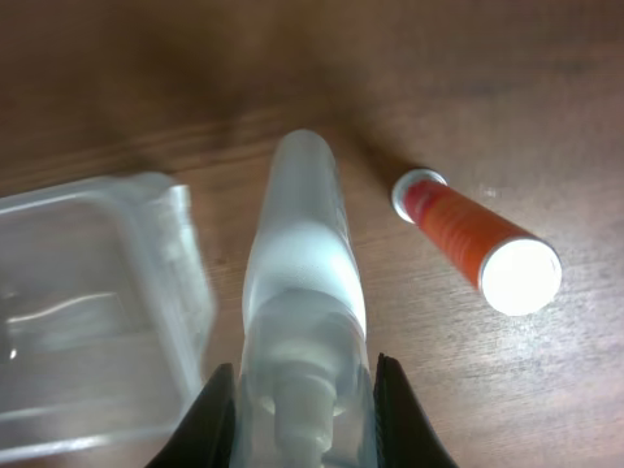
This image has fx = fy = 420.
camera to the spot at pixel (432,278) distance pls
29.5 centimeters
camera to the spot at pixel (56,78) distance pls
25.0 centimeters
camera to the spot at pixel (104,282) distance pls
29.1 centimeters
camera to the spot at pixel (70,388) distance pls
31.8 centimeters
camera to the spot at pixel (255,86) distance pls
25.5 centimeters
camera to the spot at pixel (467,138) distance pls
26.7 centimeters
